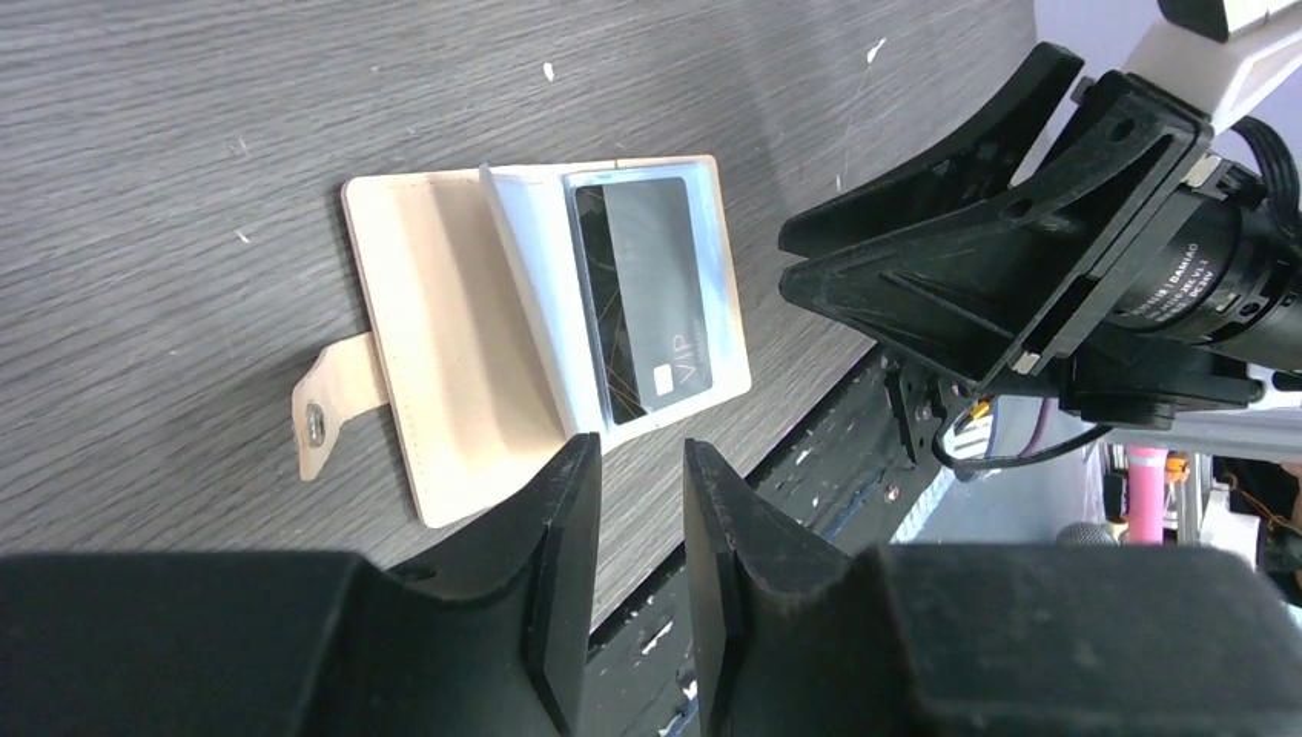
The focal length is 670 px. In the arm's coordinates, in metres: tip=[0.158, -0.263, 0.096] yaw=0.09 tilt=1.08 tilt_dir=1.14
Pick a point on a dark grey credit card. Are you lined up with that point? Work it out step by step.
Dark grey credit card: at (634, 244)
Going straight down, the gripper lands at: (464, 429)
Gap right in the picture ≈ 0.065 m
Gap up in the picture ≈ 0.064 m
Picture right, in the arm's axes = (cos(yaw), sin(yaw)) = (cos(0.09), sin(0.09)) = (0.996, 0.090)
Picture up, in the arm's axes = (-sin(yaw), cos(yaw)) = (-0.090, 0.996)
Move = gap right * picture right + gap up * picture up = 0.065 * (0.996, 0.090) + 0.064 * (-0.090, 0.996) = (0.059, 0.070) m
New position = tip + move = (0.158, -0.263) + (0.059, 0.070) = (0.217, -0.193) m
Length of the move = sqrt(0.059^2 + 0.070^2) = 0.092 m
Lined up (within 0.02 m)? 0.092 >= 0.02, so no
